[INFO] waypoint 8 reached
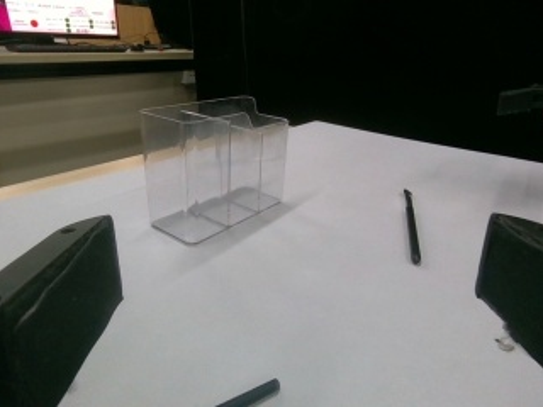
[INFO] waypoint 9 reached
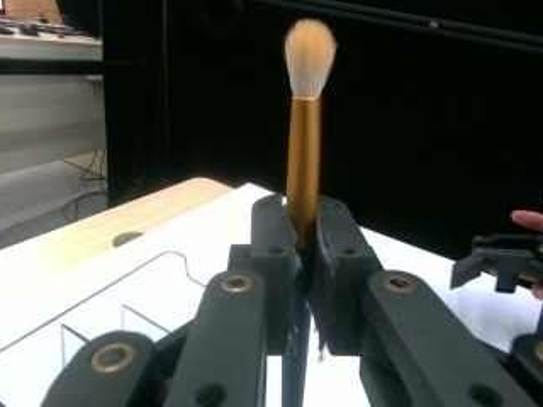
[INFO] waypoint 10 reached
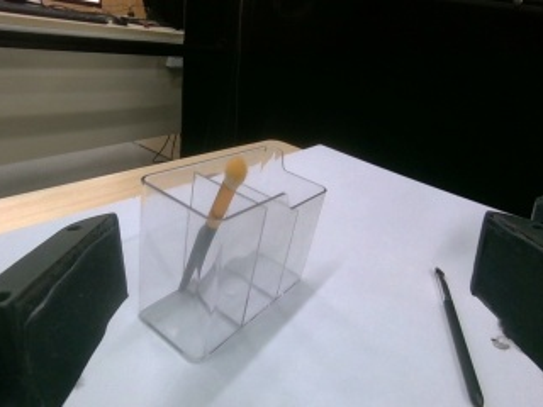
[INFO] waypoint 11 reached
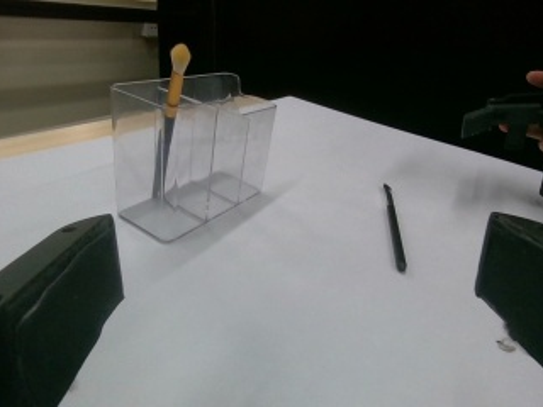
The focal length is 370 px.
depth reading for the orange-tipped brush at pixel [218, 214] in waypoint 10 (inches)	6.9
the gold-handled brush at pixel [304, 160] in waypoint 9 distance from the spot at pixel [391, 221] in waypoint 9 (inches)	48.1
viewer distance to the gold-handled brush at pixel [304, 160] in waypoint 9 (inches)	3.7
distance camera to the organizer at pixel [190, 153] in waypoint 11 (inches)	9.6
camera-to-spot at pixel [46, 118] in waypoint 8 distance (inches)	54.3
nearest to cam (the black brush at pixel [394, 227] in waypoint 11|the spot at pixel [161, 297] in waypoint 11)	spot at pixel [161, 297] in waypoint 11
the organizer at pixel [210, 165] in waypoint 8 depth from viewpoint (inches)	11.2
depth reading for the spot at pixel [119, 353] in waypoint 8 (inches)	7.6
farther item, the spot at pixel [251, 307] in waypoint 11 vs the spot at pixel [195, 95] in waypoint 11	spot at pixel [195, 95] in waypoint 11
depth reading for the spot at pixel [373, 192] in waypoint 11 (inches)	15.8
